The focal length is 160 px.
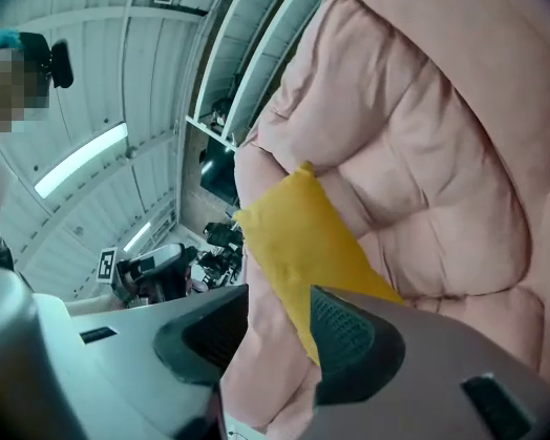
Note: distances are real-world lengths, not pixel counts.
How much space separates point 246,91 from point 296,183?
1.525 m

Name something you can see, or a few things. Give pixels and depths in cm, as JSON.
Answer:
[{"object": "pillow", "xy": [303, 239], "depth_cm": 23.9}]

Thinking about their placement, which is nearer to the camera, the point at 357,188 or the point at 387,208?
the point at 387,208

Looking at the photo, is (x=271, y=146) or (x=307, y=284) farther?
(x=271, y=146)

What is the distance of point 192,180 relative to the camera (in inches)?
129.55

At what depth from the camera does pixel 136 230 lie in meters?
3.073

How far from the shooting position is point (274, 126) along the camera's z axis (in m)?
0.302

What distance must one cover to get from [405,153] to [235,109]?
161.7cm

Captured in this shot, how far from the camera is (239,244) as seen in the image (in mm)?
2647

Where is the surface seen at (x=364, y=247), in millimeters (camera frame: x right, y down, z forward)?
(167, 53, 270)

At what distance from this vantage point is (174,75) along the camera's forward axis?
1.572 m

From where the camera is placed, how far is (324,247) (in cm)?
22.5

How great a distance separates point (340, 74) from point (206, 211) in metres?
4.283

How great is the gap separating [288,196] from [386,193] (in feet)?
0.539

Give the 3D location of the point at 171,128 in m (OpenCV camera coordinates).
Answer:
(-1.993, -1.701, 2.421)

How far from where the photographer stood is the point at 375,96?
15.8 cm

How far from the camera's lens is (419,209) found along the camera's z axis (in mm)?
181
